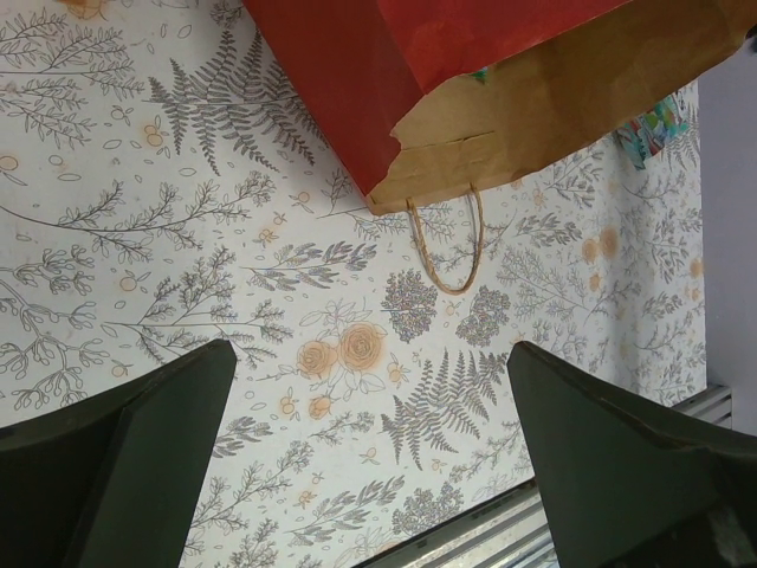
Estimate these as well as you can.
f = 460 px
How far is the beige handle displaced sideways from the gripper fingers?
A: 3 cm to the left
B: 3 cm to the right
B
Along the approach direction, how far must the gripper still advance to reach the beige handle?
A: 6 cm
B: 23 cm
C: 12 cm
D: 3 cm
B
